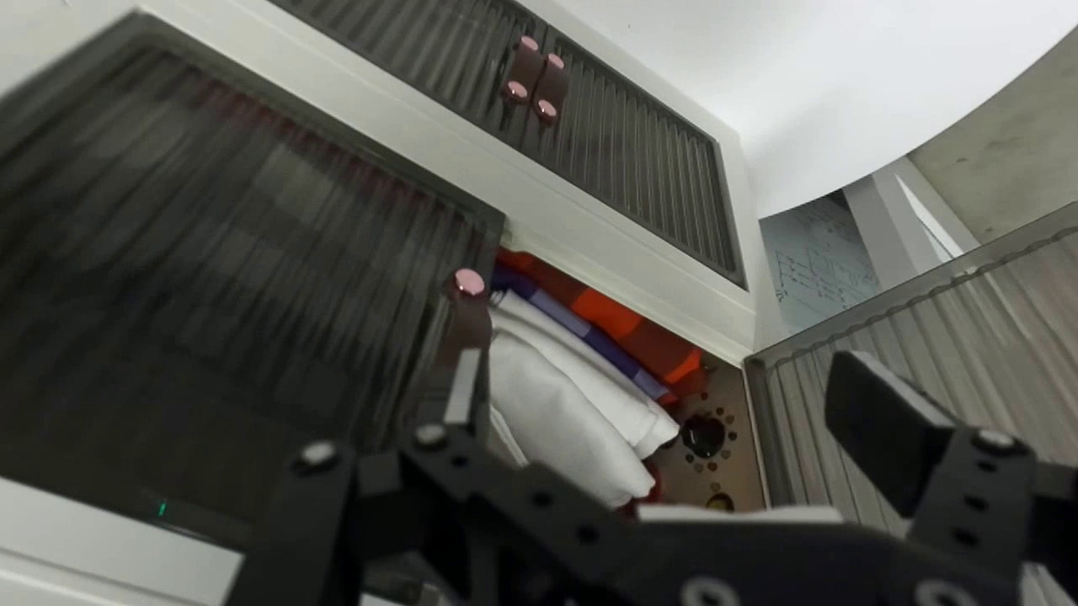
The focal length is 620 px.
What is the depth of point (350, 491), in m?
0.100
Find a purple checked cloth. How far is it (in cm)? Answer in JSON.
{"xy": [507, 280], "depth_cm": 38.9}
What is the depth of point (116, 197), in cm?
23.1
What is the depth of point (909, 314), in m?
0.353
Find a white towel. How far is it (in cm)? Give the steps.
Location: (567, 438)
Edge pixels: (525, 456), (587, 399)
Apparent size = sqrt((587 - 525)**2 + (456 - 399)**2) = 84 px
True size ~ 5.2 cm
Depth = focal length * true size / apparent size = 620 * 5.2 / 84 = 38.4 cm
